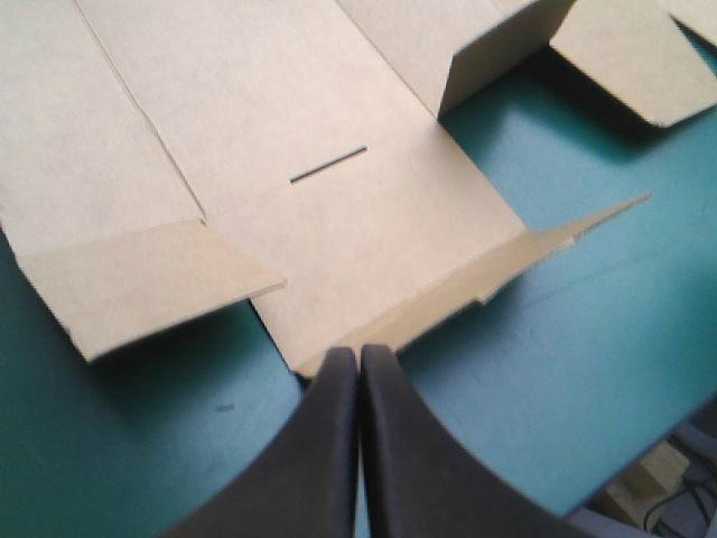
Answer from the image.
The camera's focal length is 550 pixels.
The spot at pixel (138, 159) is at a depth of 33 cm.
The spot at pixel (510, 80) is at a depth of 42 cm.
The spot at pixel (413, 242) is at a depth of 34 cm.
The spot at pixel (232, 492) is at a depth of 7 cm.
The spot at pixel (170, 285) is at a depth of 26 cm.
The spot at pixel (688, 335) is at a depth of 34 cm.
